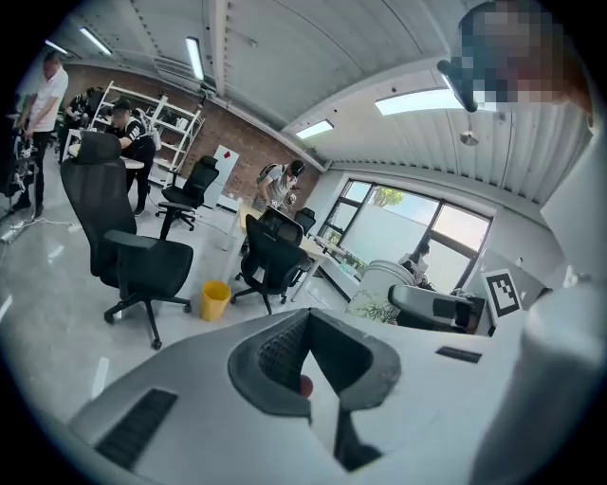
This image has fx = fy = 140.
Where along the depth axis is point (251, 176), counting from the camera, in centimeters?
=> 390.0 cm
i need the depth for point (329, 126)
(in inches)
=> 79.8 in
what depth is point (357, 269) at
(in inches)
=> 121.5 in
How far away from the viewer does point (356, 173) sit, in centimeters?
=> 356.6 cm
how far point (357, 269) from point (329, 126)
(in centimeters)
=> 290.7 cm
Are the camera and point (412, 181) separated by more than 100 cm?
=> yes
